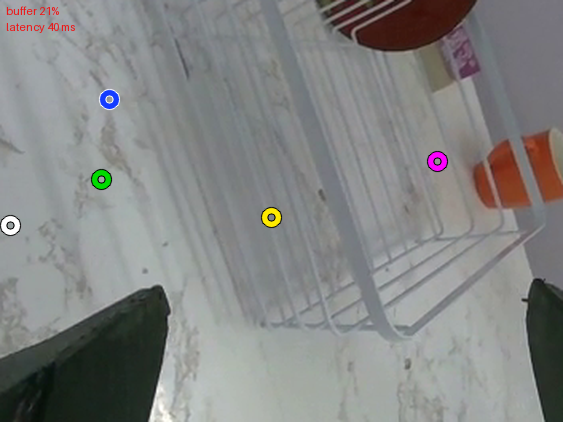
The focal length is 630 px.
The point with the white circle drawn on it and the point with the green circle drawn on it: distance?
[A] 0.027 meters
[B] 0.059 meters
B
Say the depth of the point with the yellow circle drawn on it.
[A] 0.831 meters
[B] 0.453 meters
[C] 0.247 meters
B
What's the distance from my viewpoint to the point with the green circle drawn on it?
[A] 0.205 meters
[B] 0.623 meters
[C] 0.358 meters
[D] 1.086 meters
C
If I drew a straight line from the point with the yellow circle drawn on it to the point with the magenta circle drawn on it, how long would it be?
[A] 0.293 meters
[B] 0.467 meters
A
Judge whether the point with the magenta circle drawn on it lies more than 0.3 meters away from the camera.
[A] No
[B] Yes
B
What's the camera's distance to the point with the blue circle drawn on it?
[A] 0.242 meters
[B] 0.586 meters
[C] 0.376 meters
C
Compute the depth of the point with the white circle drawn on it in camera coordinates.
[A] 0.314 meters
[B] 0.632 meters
A
